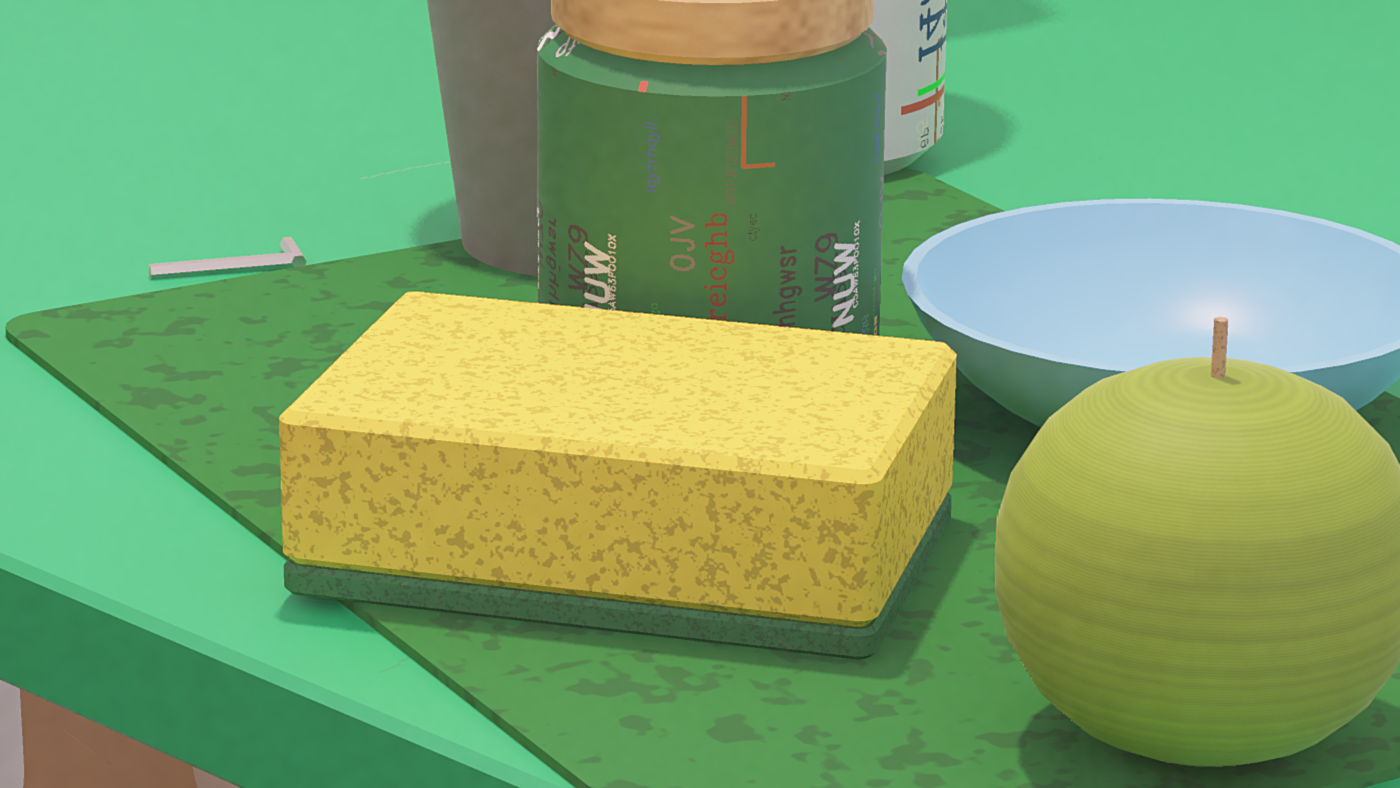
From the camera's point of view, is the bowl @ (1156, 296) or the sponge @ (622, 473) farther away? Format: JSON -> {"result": "bowl"}
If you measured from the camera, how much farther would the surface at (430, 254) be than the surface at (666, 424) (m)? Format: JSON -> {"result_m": 0.206}
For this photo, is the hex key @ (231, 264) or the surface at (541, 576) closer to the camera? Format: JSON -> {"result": "surface at (541, 576)"}
